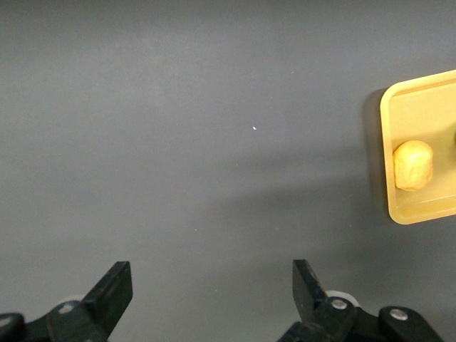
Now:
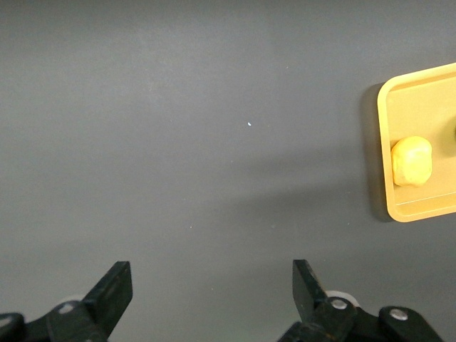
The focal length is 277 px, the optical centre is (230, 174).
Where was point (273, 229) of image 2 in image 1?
[277, 231]
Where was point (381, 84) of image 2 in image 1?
[384, 89]
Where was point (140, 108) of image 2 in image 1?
[146, 112]
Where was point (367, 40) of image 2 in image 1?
[370, 46]
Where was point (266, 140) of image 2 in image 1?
[270, 144]
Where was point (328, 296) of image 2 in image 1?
on the gripper
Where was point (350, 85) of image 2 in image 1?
[354, 90]
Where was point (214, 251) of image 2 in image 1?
[219, 253]
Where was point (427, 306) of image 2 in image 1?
[426, 306]
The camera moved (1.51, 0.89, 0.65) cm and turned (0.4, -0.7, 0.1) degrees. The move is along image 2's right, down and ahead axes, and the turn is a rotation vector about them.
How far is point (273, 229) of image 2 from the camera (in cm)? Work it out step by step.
Match in image 1: (277, 231)
Lens distortion: small
Without the rotation = (277, 231) rotated by (-0.4, 0.7, -0.1) degrees = (281, 233)
Parallax in x = 281 − 273 = 8 px, too small to triangulate
Depth by eye ≈ 53.5 cm
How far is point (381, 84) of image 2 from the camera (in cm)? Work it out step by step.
Match in image 1: (384, 89)
Lens distortion: small
Without the rotation = (384, 89) rotated by (-0.4, 0.7, -0.1) degrees = (388, 90)
Parallax in x = 388 − 381 = 7 px, too small to triangulate
Depth by eye ≈ 47.5 cm
